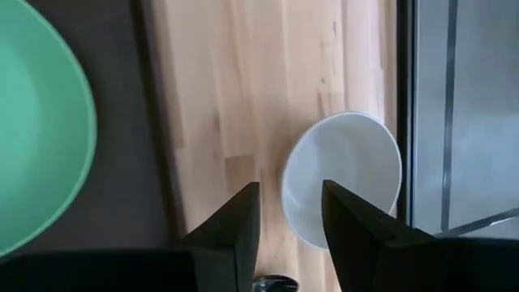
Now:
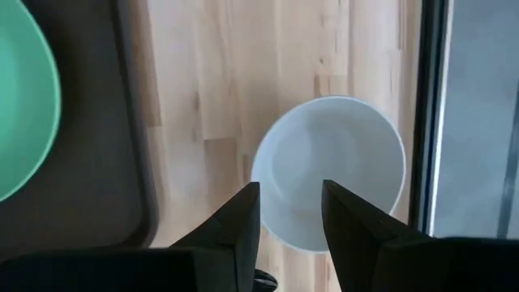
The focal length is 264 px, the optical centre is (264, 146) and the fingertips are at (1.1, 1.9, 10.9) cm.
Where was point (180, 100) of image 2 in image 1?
[202, 122]
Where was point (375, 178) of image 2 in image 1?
[374, 180]
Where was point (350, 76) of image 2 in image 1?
[346, 93]
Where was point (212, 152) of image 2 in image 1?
[233, 169]
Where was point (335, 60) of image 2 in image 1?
[333, 79]
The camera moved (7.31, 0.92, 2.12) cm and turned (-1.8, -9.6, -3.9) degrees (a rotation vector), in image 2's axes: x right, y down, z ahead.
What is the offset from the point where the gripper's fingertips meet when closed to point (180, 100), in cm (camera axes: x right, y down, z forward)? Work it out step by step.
Same point in image 1: (202, 122)
Lens distortion: small
Corrected for the turn = (202, 122) rotated by (1.8, 9.6, 3.9) degrees = (249, 112)
Parallax in x = 249 − 180 = 69 px
Pixels from centre = 249 − 264 = -15 px
Depth = (focal length × move right − pixels from centre × move ahead) ÷ parallax = (264 × 7.31 − (-15) × 2.12) ÷ 69 = (1929.84 − (-31.8)) ÷ 69 = 1961.64 ÷ 69 = 28.4 cm
Right of the camera = (x − centre x) × depth ÷ focal length = (180 − 264) × 28.4 ÷ 264 = -9.0 cm
Down from the camera = (y − centre y) × depth ÷ focal length = (100 − 146) × 28.4 ÷ 264 = -4.9 cm
Offset = (right, down, depth) − fingertips = (-9.0, -4.9, 28.4) − (1.1, 1.9, 10.9) = (-10.1, -6.8, 17.5) cm
Would the fingertips close on that exact spot? no
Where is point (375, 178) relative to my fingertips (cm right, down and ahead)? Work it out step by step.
Same point in image 1: (374, 180)
Lens distortion: small
Corrected for the turn = (374, 180) rotated by (1.8, 9.6, 3.9) degrees = (427, 184)
Parallax in x = 427 − 375 = 52 px
Pixels from centre = 427 − 264 = 163 px
Depth = (focal length × move right − pixels from centre × move ahead) ÷ parallax = (264 × 7.31 − 163 × 2.12) ÷ 52 = (1929.84 − 345.56) ÷ 52 = 1584.28 ÷ 52 = 30.5 cm
Right of the camera = (x − centre x) × depth ÷ focal length = (375 − 264) × 30.5 ÷ 264 = 12.8 cm
Down from the camera = (y − centre y) × depth ÷ focal length = (178 − 146) × 30.5 ÷ 264 = 3.7 cm
Offset = (right, down, depth) − fingertips = (12.8, 3.7, 30.5) − (1.1, 1.9, 10.9) = (11.7, 1.8, 19.6) cm
Would the fingertips close on that exact spot? no
